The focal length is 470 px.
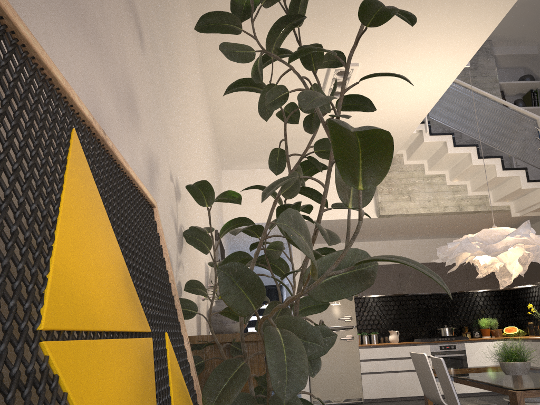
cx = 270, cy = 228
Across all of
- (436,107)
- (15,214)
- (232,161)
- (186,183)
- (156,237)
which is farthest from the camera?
(232,161)

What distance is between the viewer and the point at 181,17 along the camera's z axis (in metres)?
2.92

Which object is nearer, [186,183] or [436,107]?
[186,183]

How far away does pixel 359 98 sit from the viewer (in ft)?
6.41

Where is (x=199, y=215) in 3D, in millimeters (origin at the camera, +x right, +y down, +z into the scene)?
(-530, -92, 3514)

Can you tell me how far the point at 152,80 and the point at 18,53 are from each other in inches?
52.9

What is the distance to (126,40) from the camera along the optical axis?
1506mm

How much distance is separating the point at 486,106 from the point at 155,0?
5254 millimetres

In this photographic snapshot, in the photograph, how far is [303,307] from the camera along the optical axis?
2100 mm

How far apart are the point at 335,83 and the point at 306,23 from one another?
200 cm

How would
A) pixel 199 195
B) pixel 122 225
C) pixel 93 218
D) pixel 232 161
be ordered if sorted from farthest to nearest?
1. pixel 232 161
2. pixel 199 195
3. pixel 122 225
4. pixel 93 218

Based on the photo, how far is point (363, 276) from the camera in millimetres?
1145

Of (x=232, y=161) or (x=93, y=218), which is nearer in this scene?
(x=93, y=218)

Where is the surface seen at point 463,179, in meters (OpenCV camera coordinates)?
(2.77, -0.70, 6.68)

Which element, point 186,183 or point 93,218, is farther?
point 186,183

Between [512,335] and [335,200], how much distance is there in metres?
4.04

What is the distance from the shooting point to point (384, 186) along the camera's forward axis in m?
6.74

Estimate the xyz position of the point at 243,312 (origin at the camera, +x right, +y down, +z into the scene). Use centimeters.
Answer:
(-7, 21, 119)

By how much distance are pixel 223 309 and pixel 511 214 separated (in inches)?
225

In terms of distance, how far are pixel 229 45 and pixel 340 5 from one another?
2.20 m

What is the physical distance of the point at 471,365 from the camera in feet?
25.1

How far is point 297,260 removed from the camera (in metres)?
7.91

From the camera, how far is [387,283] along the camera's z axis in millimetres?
8158
